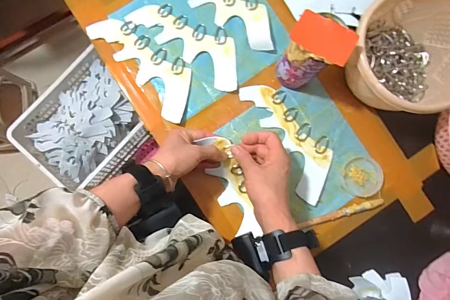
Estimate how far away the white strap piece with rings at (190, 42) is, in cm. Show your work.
Edges: (132, 11), (236, 90)
True size ≈ 22.1 cm
Size in pixels = √((236 - 132)² + (90 - 11)²) = 131 px
Focal length ≈ 310 px
Depth = focal length · true size / size in pixels = 310 · 22.1 / 131 = 52.3 cm
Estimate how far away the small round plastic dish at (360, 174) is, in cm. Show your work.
Edges: (341, 176), (383, 176)
True size ≈ 6.8 cm
Size in pixels = 383 - 341 = 42 px
Depth = focal length · true size / size in pixels = 310 · 6.8 / 42 = 50.2 cm
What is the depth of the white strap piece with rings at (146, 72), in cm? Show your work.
Edges: (92, 24), (181, 121)
True size ≈ 21.9 cm
Size in pixels = √((181 - 92)² + (121 - 24)²) = 132 px
Depth = focal length · true size / size in pixels = 310 · 21.9 / 132 = 51.4 cm
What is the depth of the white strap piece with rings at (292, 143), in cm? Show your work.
Edges: (243, 86), (315, 206)
True size ≈ 23.0 cm
Size in pixels = √((315 - 243)² + (206 - 86)²) = 140 px
Depth = focal length · true size / size in pixels = 310 · 23.0 / 140 = 50.9 cm
